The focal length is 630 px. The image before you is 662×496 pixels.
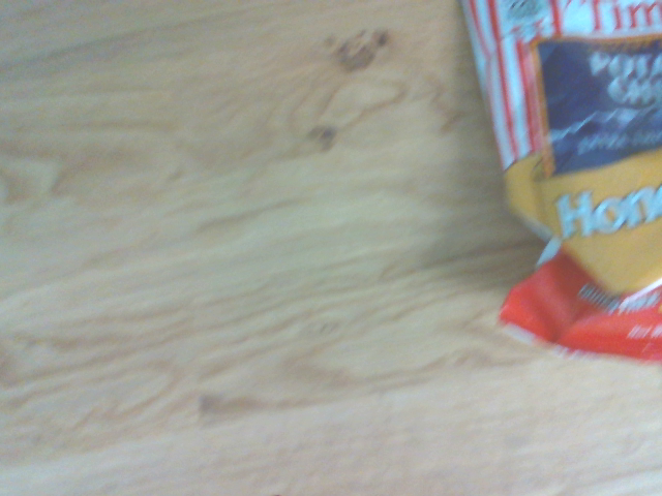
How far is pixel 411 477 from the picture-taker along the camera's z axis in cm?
26.0

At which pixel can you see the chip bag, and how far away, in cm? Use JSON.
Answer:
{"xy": [590, 196], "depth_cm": 23.1}

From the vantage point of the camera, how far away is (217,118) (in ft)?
0.897

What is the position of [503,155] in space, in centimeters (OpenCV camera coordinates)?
(6.9, -3.5, 25.6)

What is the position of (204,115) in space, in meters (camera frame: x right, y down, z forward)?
(-0.056, -0.055, 0.273)

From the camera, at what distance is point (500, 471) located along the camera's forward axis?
26.3 cm

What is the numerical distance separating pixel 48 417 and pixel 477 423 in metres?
0.175

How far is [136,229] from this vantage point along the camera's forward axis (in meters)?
0.266

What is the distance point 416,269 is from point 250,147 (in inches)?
3.51

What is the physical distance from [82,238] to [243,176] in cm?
7.2

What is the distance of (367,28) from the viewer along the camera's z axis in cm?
28.1

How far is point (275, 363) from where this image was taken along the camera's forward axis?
0.861ft

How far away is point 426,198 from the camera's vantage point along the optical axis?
27.4 centimetres

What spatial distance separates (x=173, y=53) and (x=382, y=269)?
131mm

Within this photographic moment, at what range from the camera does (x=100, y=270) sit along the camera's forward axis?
0.263 metres
